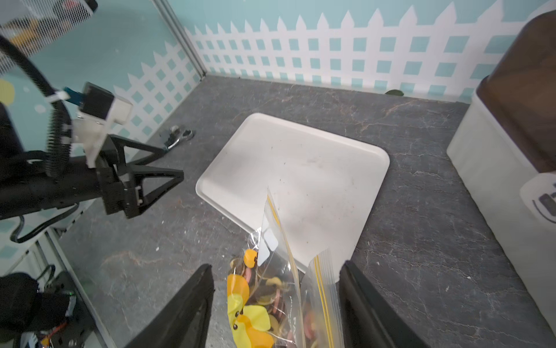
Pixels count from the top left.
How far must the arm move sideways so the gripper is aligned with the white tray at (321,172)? I'd say 0.101 m right.
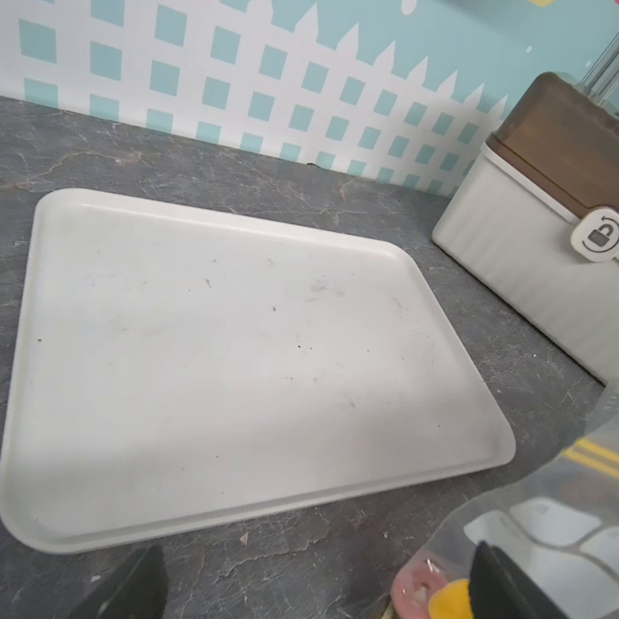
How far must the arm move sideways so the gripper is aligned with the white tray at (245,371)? I'd say 0.051 m left.
